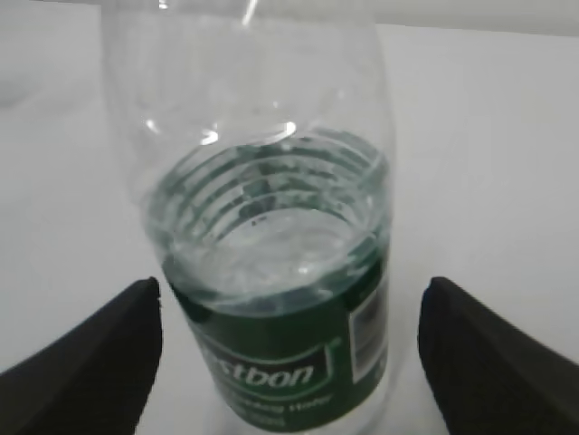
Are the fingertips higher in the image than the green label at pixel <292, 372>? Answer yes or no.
yes
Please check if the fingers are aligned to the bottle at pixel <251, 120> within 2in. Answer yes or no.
yes
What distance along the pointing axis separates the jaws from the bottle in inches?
8.4in
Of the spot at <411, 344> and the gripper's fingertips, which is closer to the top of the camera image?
the gripper's fingertips
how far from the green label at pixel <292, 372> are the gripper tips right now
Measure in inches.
0.9in
